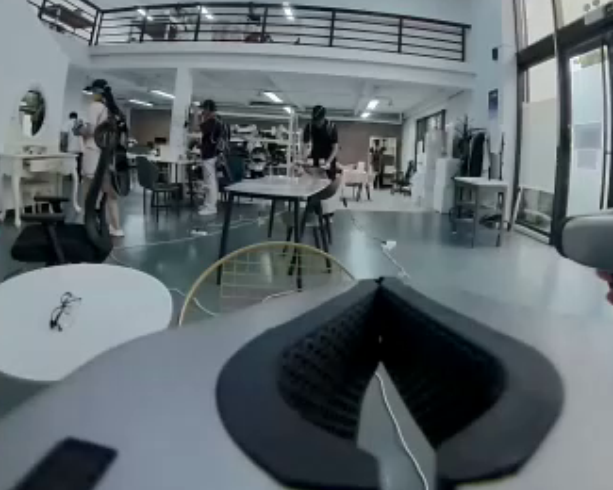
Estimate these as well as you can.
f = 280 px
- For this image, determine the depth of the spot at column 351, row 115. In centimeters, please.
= 590.8
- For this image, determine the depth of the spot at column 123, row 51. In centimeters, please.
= 407.5
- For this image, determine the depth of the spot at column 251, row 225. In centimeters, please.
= 365.8
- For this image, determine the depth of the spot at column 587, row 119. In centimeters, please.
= 185.2
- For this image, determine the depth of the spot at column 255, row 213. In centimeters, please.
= 421.3
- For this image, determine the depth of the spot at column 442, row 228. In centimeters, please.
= 360.6
